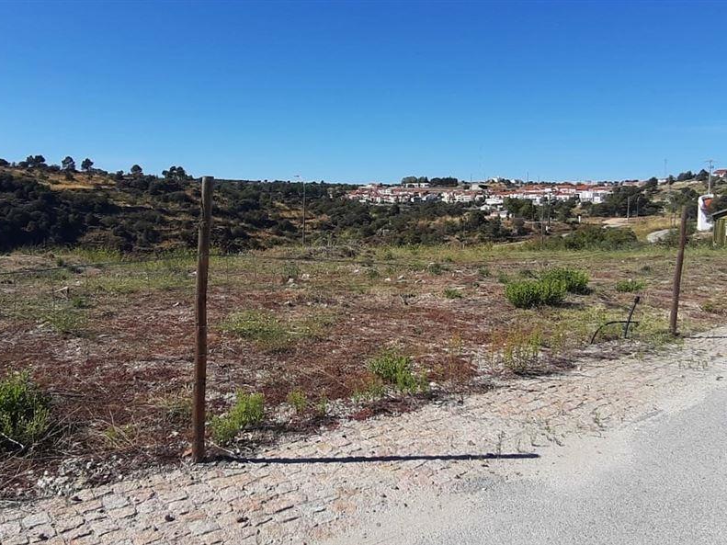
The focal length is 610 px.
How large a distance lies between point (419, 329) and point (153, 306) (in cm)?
410

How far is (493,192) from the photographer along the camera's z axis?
81049 mm

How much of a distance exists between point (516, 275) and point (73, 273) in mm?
10183

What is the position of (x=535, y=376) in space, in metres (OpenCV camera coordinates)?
(1.60, 0.98, 5.92)

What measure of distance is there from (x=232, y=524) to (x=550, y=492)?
1764 millimetres

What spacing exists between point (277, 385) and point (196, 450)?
1657 mm

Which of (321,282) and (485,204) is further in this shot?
(485,204)

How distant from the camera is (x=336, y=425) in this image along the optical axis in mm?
4400

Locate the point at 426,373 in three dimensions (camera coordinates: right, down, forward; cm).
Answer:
(58, 94, 579)

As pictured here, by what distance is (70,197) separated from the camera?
33.3 m

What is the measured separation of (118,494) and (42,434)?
37.3 inches

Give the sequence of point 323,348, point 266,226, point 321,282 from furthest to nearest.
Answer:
point 266,226
point 321,282
point 323,348

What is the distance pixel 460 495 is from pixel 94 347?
4549mm

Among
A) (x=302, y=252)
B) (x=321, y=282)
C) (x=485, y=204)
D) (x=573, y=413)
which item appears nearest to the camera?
(x=573, y=413)

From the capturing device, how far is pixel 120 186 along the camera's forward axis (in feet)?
139

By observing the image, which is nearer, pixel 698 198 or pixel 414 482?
pixel 414 482

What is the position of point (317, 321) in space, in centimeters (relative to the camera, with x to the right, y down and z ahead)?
(-64, 67, 844)

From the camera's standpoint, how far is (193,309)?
916 centimetres

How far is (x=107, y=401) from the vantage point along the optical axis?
4.65 meters

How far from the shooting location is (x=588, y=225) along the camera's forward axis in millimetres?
44330

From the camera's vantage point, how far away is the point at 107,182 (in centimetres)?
4391

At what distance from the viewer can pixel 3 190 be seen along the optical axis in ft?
112

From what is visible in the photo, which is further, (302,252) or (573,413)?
(302,252)
